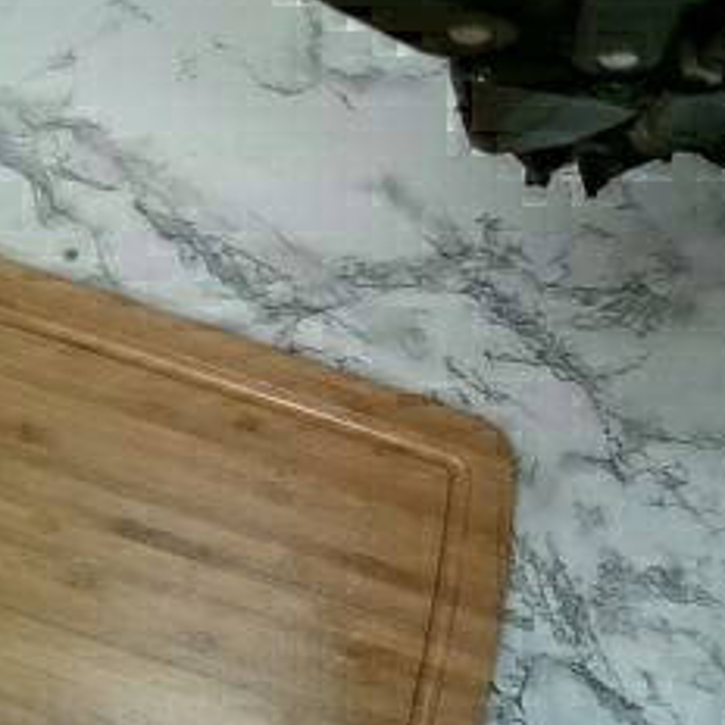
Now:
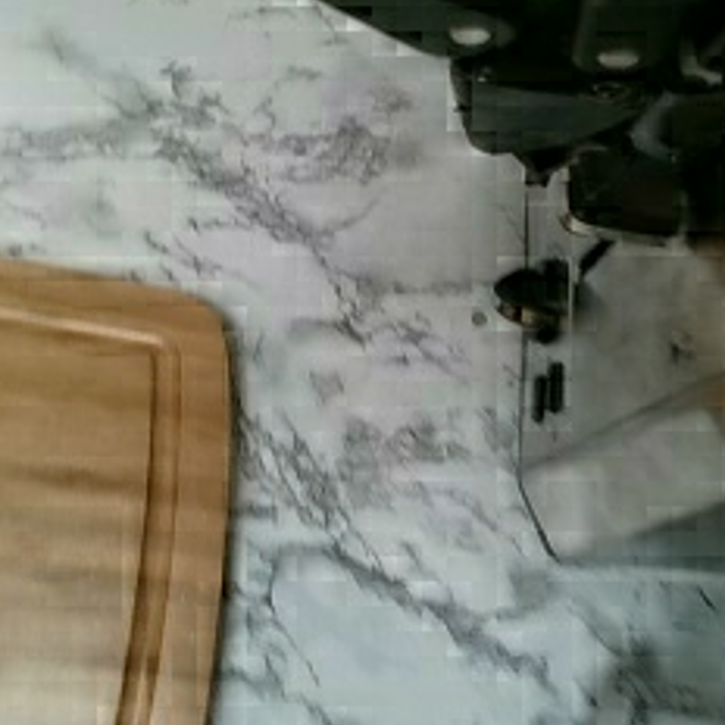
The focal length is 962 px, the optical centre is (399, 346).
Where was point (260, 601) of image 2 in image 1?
[512, 701]
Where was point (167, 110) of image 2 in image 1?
[477, 255]
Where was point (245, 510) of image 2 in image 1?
[507, 618]
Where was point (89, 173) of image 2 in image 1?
[406, 302]
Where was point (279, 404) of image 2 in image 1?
[544, 526]
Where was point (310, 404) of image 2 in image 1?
[572, 531]
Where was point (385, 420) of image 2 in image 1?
[639, 556]
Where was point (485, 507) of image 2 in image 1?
[722, 653]
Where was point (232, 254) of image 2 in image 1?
[518, 386]
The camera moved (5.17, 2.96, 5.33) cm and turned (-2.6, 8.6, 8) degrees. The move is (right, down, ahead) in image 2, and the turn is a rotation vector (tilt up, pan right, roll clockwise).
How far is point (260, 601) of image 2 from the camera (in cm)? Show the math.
Same point in image 1: (512, 701)
Lens distortion: small
With the camera's turn undone = (512, 701) rotated by (2.6, -8.6, -8) degrees = (411, 640)
Shift in x = 411 - 260 = 151 px
Pixels from centre = 411 - 399 = 12 px
Depth = (focal length * move right - pixels from centre * move ahead) / shift = (962 * 5.17 - 12 * 5.33) / 151 = (4973.54 - 63.96) / 151 = 4909.58 / 151 = 32.5 cm
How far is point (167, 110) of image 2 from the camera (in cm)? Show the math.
Same point in image 1: (477, 255)
Lens distortion: small
With the camera's turn undone = (477, 255) rotated by (2.6, -8.6, -8) degrees = (316, 211)
Shift in x = 316 - 167 = 149 px
Pixels from centre = 316 - 399 = -83 px
Depth = (focal length * move right - pixels from centre * move ahead) / shift = (962 * 5.17 - (-83) * 5.33) / 149 = (4973.54 - (-442.39)) / 149 = 5415.93 / 149 = 36.3 cm
